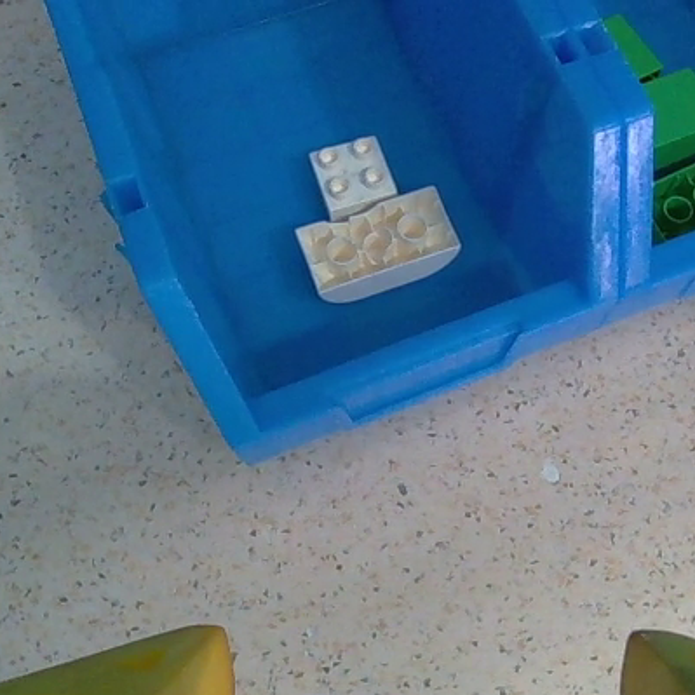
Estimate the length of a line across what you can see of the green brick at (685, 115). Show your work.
Actual size ~ 3.7 cm
Opposite edges: (680, 72), (691, 157)
Size in the image = sqrt((691 - 680)**2 + (157 - 72)**2) = 86 px
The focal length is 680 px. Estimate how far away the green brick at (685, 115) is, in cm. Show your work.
Depth = focal length * actual size / size in the image = 680 * 3.7 / 86 = 29.3 cm
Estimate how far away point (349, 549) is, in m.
0.280
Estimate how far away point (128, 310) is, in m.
0.306
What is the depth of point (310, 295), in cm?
30.7
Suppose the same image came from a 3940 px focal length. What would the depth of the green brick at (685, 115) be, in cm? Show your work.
Depth = focal length * actual size / size in the image = 3940 * 3.7 / 86 = 169.5 cm
